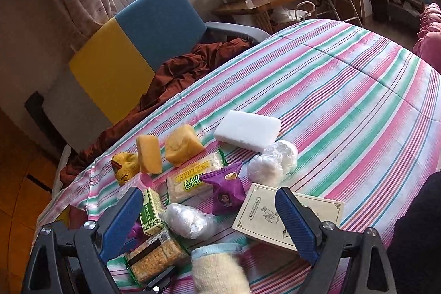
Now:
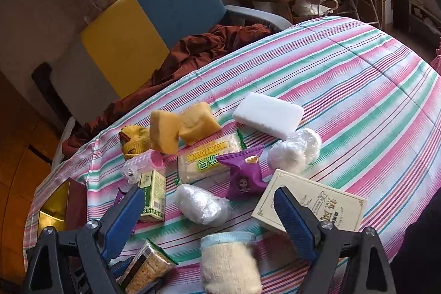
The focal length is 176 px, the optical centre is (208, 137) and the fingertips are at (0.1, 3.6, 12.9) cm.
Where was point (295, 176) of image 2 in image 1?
[270, 188]
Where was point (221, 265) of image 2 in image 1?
[210, 274]
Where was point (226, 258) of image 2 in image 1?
[213, 268]
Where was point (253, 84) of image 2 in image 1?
[233, 102]
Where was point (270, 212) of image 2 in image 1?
[249, 223]
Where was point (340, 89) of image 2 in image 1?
[318, 94]
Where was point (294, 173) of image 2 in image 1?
[271, 185]
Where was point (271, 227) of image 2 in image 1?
[253, 238]
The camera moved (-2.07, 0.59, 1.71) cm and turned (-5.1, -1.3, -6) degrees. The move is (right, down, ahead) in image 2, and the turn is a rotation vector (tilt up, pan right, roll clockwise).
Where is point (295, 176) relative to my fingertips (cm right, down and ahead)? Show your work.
Match in image 1: (270, 188)
Lens distortion: too large to triangulate
Depth by eye ≈ 14.6 cm
Right of the camera ≈ 7.9 cm
Down from the camera ≈ 3.6 cm
From the fingertips = (right, down, depth) − fingertips = (7.9, 3.6, 14.6) − (0.1, 3.6, 12.9) = (7.8, 0.0, 1.7) cm
Between the fingers? no
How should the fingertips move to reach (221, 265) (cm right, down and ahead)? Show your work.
Match in image 1: (210, 274)
Lens distortion: too large to triangulate
Depth by eye ≈ 12.9 cm
Right of the camera ≈ 1.2 cm
Down from the camera ≈ 11.6 cm
From the fingertips = (right, down, depth) − fingertips = (1.2, 11.6, 12.9) − (0.1, 3.6, 12.9) = (1.1, 8.0, 0.0) cm
Between the fingers? no
